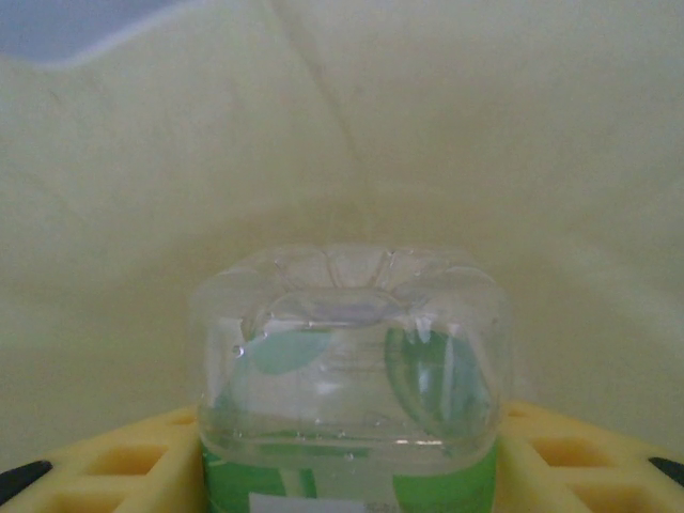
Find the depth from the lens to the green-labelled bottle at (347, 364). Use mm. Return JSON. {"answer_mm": 66}
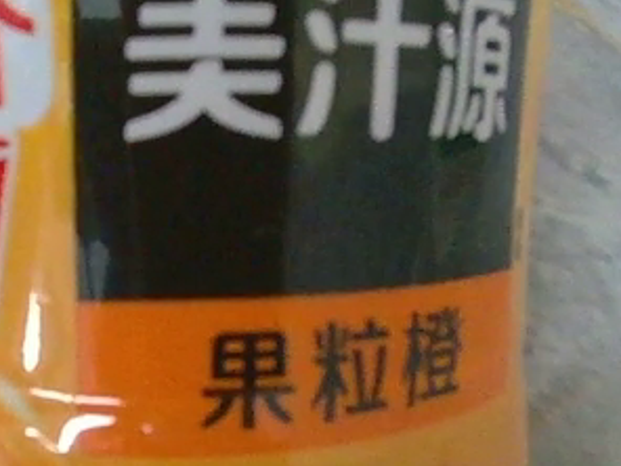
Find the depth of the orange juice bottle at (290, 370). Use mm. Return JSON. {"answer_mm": 55}
